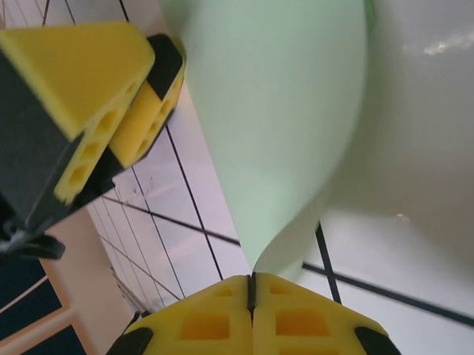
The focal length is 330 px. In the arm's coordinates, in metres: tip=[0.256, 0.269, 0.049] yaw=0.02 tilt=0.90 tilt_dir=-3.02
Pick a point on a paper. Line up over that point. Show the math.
Paper: at (273, 42)
Where the gripper would land: (334, 235)
Offset right in the picture ≈ -0.030 m
Offset up in the picture ≈ 0.061 m
Picture right, in the arm's axes = (cos(yaw), sin(yaw)) = (cos(0.02), sin(0.02)) = (1.000, 0.020)
Picture up, in the arm's axes = (-sin(yaw), cos(yaw)) = (-0.020, 1.000)
Move = offset right · picture right + offset up · picture up = -0.030 · (1.000, 0.020) + 0.061 · (-0.020, 1.000) = (-0.031, 0.060) m
Target = tip + move = (0.256, 0.269) + (-0.031, 0.060) = (0.225, 0.329) m
Length of the move = √((-0.031)² + 0.060²) = 0.068 m
Already lined up (within 0.02 m)? 0.068 ≥ 0.02, so no
